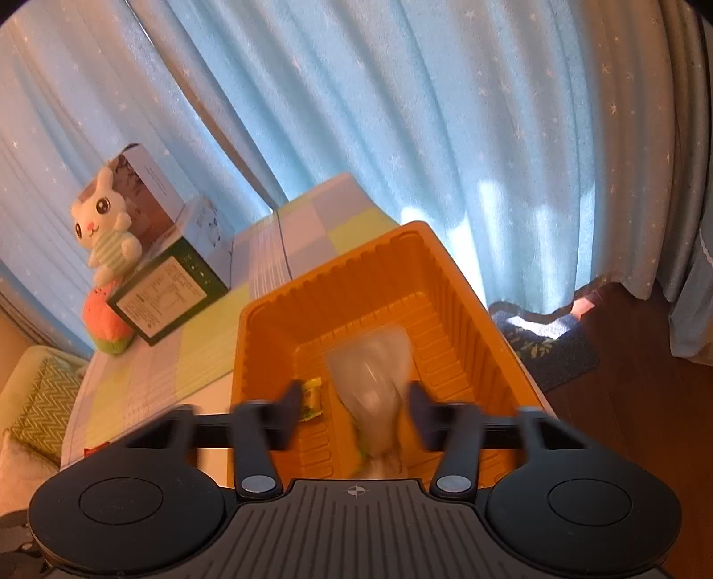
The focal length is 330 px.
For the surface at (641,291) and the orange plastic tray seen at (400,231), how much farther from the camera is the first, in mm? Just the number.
540
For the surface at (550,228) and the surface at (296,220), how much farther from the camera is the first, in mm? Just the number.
155
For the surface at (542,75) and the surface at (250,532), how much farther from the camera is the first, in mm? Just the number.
441
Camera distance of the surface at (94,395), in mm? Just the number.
542
